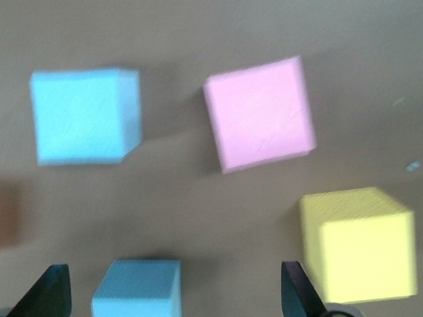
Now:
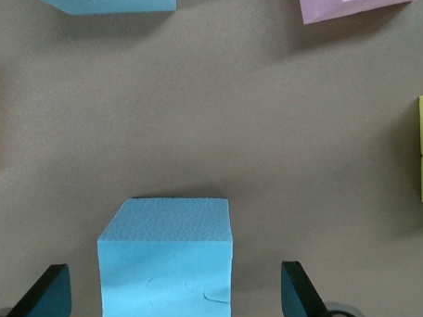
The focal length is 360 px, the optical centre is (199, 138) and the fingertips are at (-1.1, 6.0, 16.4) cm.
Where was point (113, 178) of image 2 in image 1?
[104, 246]
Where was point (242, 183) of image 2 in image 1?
[188, 249]
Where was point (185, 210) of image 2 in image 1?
[149, 272]
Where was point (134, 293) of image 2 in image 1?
out of view
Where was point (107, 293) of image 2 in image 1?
out of view
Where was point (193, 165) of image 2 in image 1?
[155, 238]
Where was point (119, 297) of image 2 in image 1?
out of view
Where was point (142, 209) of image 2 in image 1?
[122, 271]
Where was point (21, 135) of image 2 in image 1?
[42, 220]
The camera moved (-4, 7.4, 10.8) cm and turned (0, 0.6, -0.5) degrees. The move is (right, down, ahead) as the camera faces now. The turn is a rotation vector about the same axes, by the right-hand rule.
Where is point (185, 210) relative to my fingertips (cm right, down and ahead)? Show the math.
Same point in image 1: (149, 272)
Lens distortion: small
Corrected for the turn = (149, 272) rotated by (0, -0.6, 0.5) degrees = (144, 272)
Parallax in y = 272 - 210 = 62 px
Pixels from centre = 272 - 138 = 134 px
Depth = (focal length · move down - pixels from centre · move ahead) / parallax = (360 · 7.4 - 134 · 10.8) / 62 = (2664 - 1447.2) / 62 = 1216.8 / 62 = 19.6 cm
Right of the camera = (x - centre x) · depth / focal length = (185 - 199) · 19.6 / 360 = -0.8 cm
Down from the camera = (y - centre y) · depth / focal length = (210 - 138) · 19.6 / 360 = 3.9 cm
From the fingertips = (right, down, depth) - fingertips = (-0.8, 3.9, 19.6) - (-1.1, 6.0, 16.4) = (0.3, -2.1, 3.2) cm
Would the fingertips close on that exact spot? no
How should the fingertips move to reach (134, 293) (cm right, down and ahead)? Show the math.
Same point in image 1: out of view, so can't triangulate
Estimated depth ≈ 15.4 cm
Right of the camera = (x - centre x) · depth / focal length = (134 - 199) · 15.4 / 360 = -2.8 cm
Down from the camera = (y - centre y) · depth / focal length = (293 - 138) · 15.4 / 360 = 6.6 cm
From the fingertips = (right, down, depth) - fingertips = (-2.8, 6.6, 15.4) - (-1.1, 6.0, 16.4) = (-1.7, 0.6, -1.0) cm
Would the fingertips close on that exact spot? yes
